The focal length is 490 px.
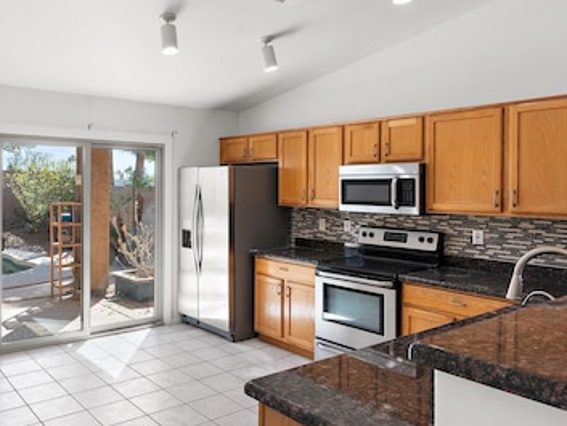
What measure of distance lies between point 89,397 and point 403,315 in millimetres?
2340

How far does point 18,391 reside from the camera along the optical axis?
347cm

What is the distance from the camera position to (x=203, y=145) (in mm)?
5552

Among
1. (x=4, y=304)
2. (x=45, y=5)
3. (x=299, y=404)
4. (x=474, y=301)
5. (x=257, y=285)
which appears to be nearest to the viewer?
(x=299, y=404)

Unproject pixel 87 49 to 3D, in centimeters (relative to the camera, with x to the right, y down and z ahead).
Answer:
(-150, -125, 349)

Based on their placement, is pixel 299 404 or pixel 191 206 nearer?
pixel 299 404

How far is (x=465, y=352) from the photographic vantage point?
0.84 meters

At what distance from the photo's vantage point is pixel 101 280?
4.83 m

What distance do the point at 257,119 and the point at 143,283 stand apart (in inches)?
88.9

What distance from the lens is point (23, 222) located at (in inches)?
168

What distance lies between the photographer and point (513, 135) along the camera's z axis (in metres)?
3.48

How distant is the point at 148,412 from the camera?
3.30m

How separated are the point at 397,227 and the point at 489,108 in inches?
50.1

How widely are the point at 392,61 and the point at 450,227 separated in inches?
59.5

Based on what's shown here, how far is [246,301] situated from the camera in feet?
16.3

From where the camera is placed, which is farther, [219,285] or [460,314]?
[219,285]

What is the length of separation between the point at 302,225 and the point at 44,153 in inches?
106

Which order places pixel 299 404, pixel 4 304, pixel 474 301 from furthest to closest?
1. pixel 4 304
2. pixel 474 301
3. pixel 299 404

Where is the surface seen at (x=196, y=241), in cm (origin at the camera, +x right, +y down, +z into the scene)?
(-93, 30, 512)

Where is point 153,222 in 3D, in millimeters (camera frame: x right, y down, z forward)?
(-1439, 104, 5249)

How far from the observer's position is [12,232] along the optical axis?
13.7 feet

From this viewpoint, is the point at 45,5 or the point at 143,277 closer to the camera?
the point at 45,5

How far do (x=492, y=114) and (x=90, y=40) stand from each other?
288 centimetres
